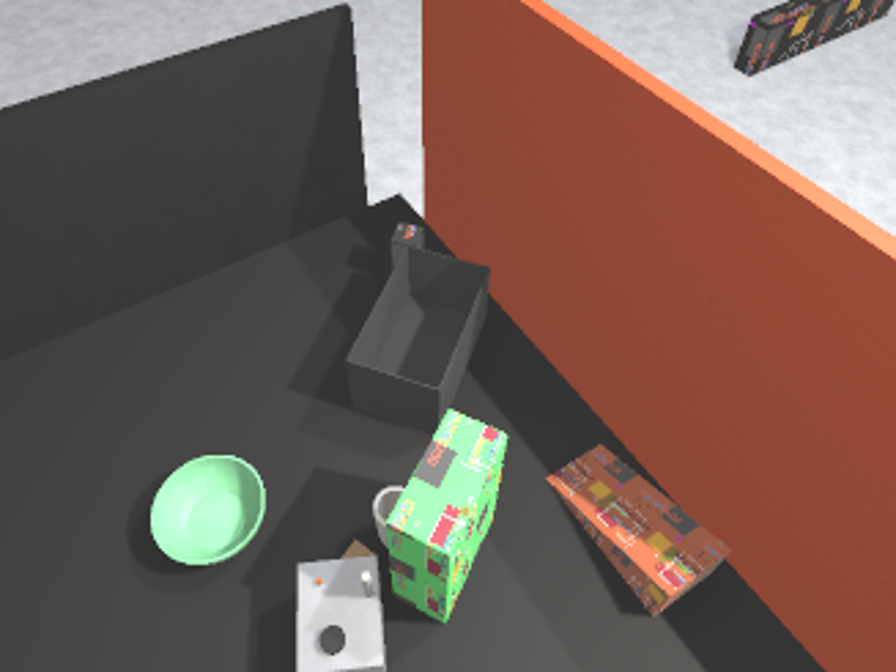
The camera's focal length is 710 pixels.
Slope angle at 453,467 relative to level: 0°
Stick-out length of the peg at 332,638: 0.8 cm
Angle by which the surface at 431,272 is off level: 90°
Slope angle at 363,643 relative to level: 0°
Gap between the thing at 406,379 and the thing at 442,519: 7.5 cm
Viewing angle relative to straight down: 36°
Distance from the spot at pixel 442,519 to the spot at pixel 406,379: 21.9 cm
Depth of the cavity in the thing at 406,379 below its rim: 10.5 cm
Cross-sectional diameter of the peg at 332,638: 2.3 cm
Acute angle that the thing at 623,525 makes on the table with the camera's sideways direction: 57°
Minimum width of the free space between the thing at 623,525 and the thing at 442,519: 8.1 cm
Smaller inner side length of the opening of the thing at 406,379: 11.2 cm
